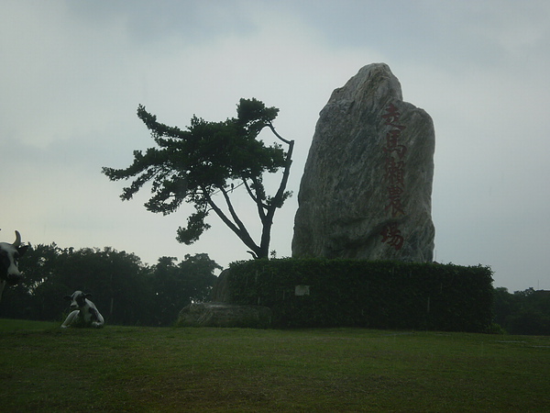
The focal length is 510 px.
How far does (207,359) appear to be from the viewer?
664cm

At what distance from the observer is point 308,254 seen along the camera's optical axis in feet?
61.7

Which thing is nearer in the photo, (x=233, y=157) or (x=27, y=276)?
(x=233, y=157)

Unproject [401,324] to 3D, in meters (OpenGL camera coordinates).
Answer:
(3.54, -3.31, -14.47)

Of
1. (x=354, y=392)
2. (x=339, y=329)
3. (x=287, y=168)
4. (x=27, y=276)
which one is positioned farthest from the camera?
(x=27, y=276)

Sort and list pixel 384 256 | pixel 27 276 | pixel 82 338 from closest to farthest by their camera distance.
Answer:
pixel 82 338 → pixel 384 256 → pixel 27 276

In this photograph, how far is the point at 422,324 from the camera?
1449cm

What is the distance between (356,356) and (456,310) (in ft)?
28.1

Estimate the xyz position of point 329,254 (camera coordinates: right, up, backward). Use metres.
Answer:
(1.91, -1.69, -18.06)

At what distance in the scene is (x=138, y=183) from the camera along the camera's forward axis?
22344 millimetres

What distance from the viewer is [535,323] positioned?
21969 millimetres

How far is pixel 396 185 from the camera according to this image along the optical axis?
663 inches

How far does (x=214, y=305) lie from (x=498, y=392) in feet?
32.0

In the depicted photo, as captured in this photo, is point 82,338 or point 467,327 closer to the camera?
point 82,338

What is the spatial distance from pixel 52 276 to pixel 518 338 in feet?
88.3

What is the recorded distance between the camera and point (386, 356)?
729cm

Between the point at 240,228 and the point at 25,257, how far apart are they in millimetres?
15154

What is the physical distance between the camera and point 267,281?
14539 mm

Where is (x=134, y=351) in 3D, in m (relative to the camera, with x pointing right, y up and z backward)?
(-1.99, -2.06, -7.30)

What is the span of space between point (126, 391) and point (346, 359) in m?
3.04

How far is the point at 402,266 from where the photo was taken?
14602mm

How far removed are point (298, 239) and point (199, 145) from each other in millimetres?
5618

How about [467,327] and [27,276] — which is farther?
[27,276]
